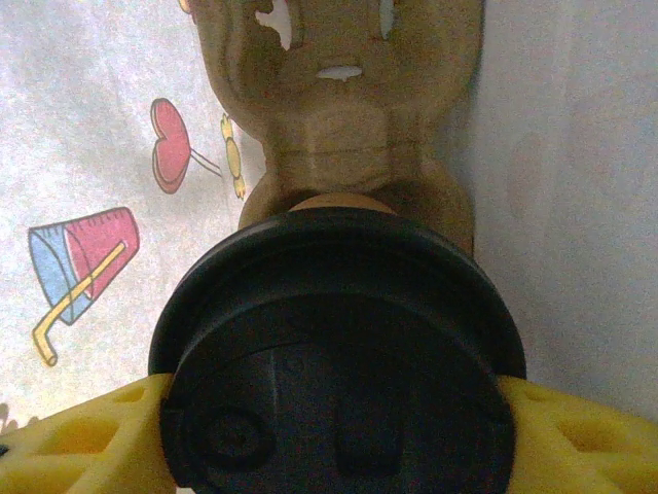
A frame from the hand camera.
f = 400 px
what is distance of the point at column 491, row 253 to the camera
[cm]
~15.7 cm.
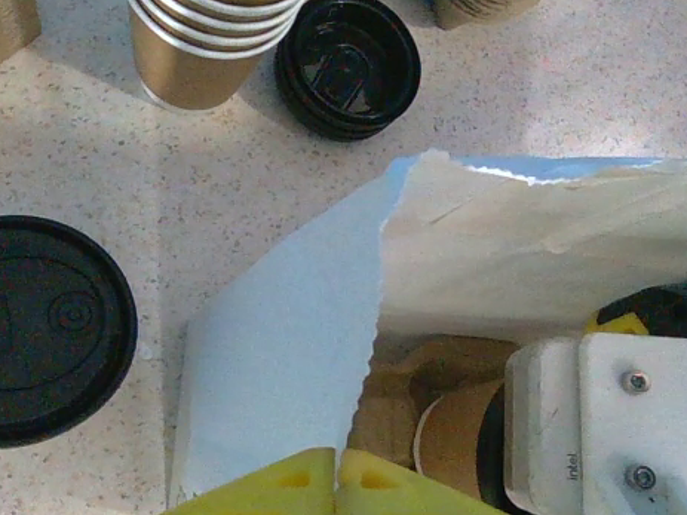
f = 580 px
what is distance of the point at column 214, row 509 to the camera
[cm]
~7.0 cm.
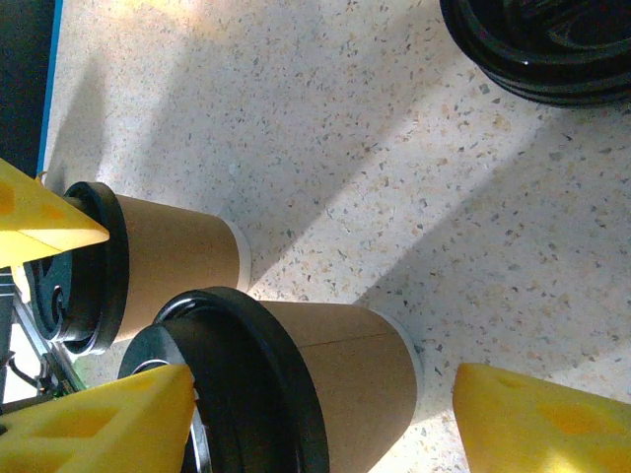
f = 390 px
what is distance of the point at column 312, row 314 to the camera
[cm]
~13.7 cm.
